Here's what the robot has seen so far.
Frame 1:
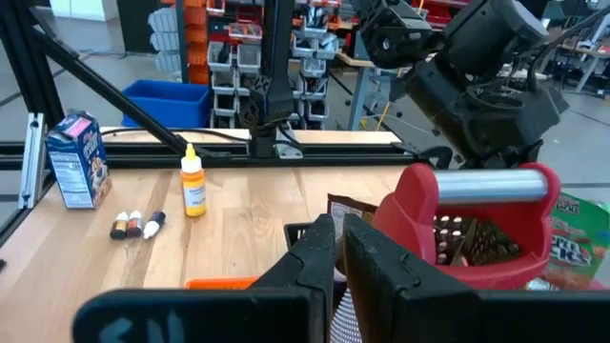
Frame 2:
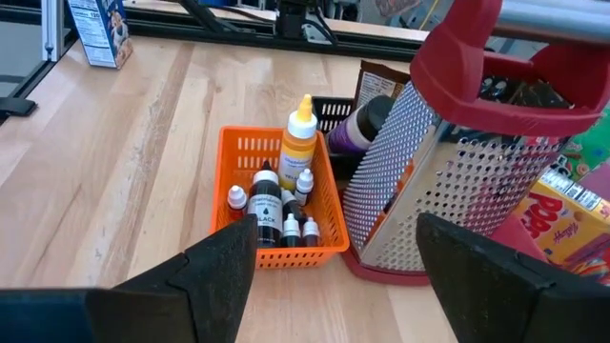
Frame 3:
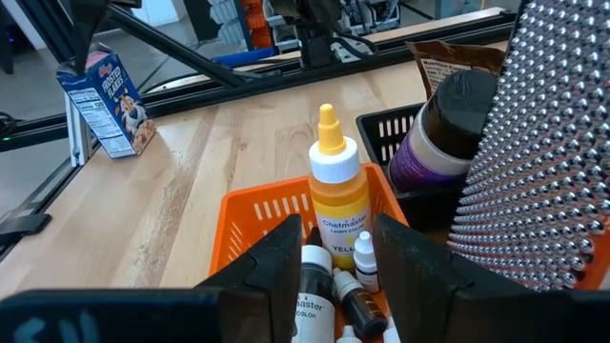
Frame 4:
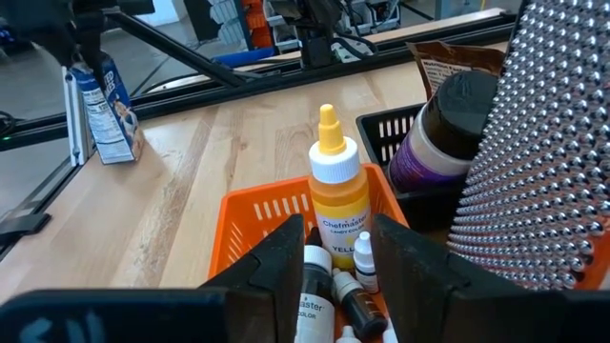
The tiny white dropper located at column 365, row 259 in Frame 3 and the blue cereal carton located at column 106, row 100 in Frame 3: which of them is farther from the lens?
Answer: The blue cereal carton.
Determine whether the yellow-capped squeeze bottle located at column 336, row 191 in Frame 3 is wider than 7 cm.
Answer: No.
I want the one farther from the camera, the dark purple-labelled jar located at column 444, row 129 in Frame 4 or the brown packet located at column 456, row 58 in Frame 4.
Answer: The brown packet.
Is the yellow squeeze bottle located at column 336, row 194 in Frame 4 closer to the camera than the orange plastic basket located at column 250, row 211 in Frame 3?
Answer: Yes.
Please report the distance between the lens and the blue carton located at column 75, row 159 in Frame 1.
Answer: 42.2 cm.
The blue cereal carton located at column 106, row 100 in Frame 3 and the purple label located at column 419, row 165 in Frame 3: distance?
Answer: 36.8 cm.
